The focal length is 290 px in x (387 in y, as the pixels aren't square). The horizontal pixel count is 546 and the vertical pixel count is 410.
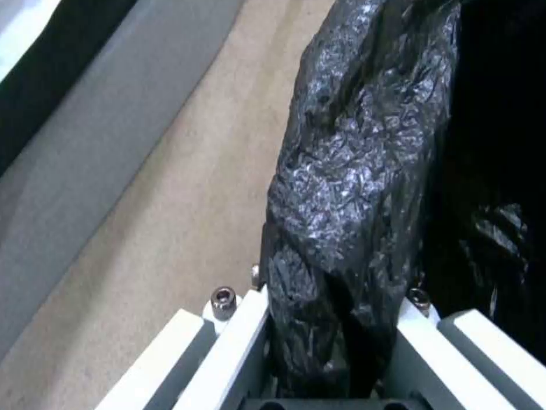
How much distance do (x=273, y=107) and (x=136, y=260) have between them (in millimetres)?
352

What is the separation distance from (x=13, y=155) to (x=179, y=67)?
1.060 ft

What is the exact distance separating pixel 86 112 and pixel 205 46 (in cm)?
29.9

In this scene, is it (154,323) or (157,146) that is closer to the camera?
(154,323)

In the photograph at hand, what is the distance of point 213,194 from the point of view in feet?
1.792

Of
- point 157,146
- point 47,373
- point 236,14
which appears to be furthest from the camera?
point 236,14

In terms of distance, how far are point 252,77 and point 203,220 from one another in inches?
11.29

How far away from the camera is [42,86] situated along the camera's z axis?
38.5 centimetres

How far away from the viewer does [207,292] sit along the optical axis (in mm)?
472

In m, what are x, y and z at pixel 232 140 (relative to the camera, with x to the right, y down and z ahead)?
(-0.083, -0.100, 0.592)

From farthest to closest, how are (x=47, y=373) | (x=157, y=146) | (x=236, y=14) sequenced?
(x=236, y=14) → (x=157, y=146) → (x=47, y=373)

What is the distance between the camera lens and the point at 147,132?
583 mm

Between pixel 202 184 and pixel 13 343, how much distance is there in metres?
0.374

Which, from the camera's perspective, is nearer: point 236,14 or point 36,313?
point 36,313

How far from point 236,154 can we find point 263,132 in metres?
0.065

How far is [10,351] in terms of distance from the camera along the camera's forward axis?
47.8cm

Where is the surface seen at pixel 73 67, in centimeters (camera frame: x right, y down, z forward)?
(-29.3, -15.2, 42.0)

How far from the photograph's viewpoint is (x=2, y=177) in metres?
0.392

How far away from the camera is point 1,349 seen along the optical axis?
0.467 metres

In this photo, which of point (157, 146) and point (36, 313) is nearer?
point (36, 313)

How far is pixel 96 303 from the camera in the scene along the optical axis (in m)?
0.491

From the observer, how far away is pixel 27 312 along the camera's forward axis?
485 millimetres

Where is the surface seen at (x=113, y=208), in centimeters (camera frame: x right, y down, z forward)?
(-31.7, 0.5, 56.7)
